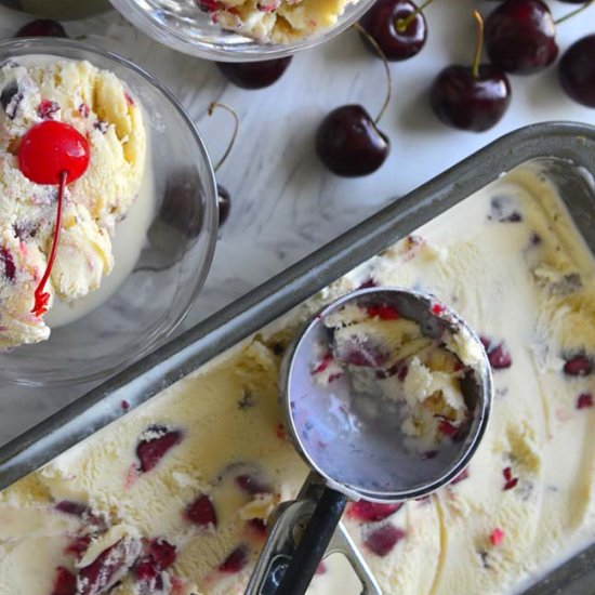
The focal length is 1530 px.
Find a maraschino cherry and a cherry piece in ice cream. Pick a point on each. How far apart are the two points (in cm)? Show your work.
Maraschino cherry: pixel (53, 168), depth ≈ 40.2 cm
Cherry piece in ice cream: pixel (371, 511), depth ≈ 47.5 cm
Difference across the image ≈ 13.3 cm
Depth difference = 47.5 − 40.2 = 7.3 cm
Total distance = √(difference across the image² + depth difference²) = √(13.3² + 7.3²) = 15.2 cm
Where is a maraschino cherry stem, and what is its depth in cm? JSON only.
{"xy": [51, 260], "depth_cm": 40.7}
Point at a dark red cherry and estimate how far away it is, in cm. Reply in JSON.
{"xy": [471, 93], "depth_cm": 48.5}
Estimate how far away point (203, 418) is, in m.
0.458
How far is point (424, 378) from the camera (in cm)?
45.7
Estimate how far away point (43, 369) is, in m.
0.452
